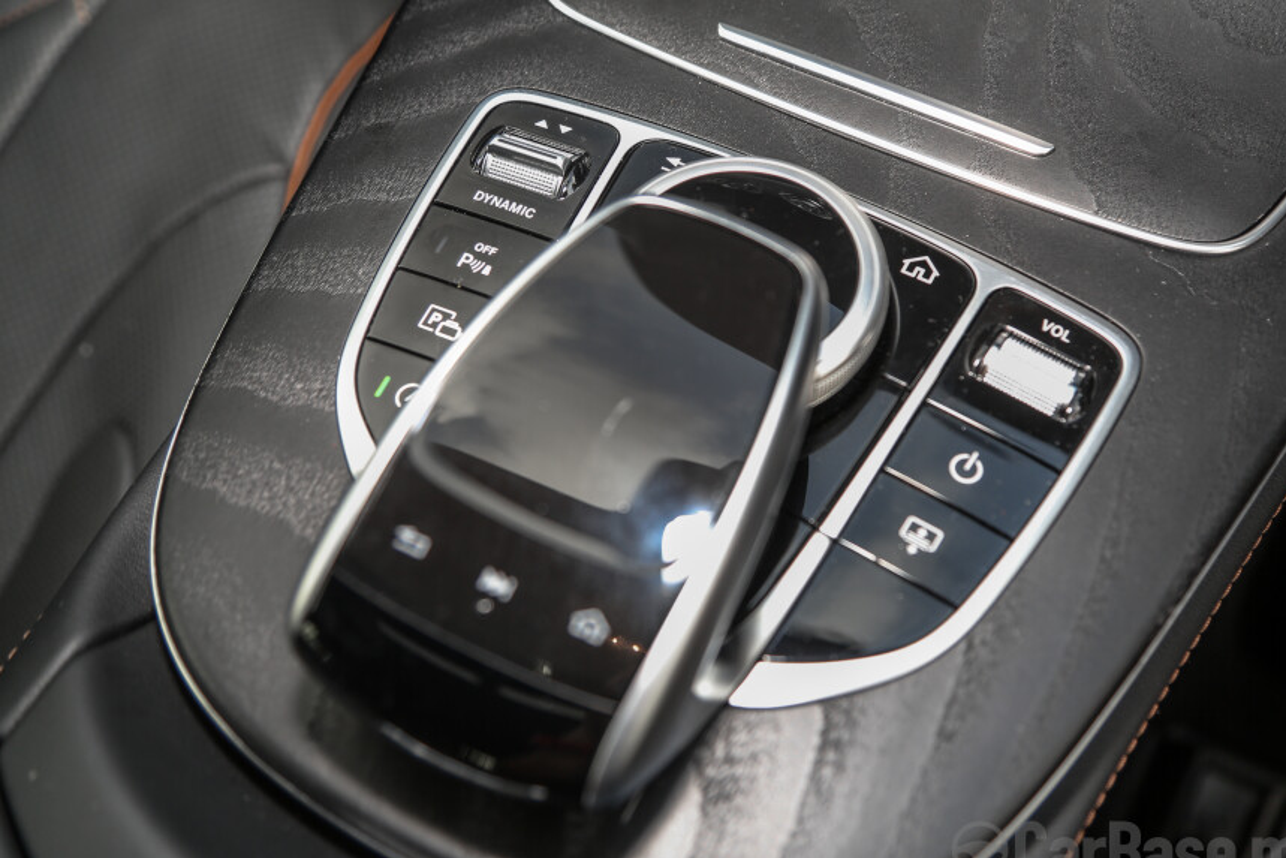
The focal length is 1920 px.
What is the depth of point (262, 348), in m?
0.42
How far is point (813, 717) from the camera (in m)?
0.38
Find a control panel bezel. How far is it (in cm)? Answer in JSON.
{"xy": [869, 467], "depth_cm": 39.6}
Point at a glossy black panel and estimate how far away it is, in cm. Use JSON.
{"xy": [562, 490], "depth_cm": 36.6}
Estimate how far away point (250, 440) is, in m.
0.41
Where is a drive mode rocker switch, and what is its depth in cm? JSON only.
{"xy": [530, 168], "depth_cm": 42.9}
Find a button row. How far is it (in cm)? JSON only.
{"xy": [478, 243], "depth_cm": 42.3}
